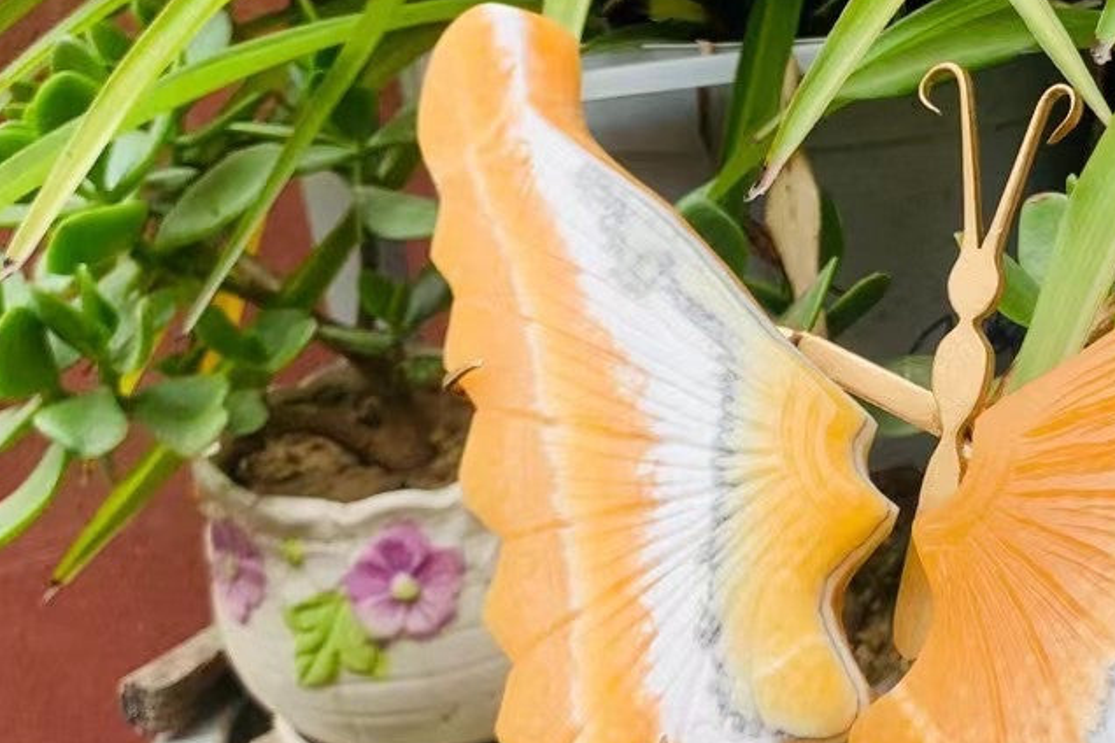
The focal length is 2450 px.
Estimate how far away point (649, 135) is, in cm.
69.8
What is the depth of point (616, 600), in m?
0.441
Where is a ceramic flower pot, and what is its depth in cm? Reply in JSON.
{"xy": [356, 615], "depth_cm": 67.7}
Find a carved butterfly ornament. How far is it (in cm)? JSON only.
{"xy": [1073, 502], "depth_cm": 40.2}
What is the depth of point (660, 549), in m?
0.436
